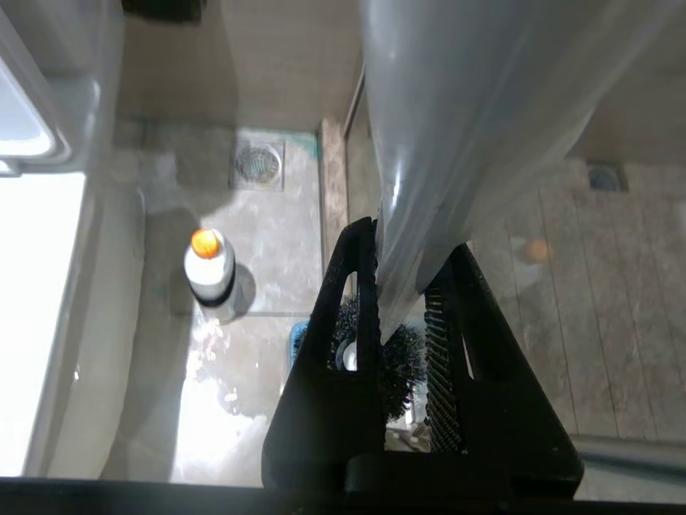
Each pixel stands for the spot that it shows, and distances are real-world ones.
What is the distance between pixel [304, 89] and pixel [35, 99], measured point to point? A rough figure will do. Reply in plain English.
About 0.52 meters apart.
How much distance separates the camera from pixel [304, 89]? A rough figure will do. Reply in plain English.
Close to 0.79 meters.
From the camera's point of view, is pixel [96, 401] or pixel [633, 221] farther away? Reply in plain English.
I think pixel [633, 221].
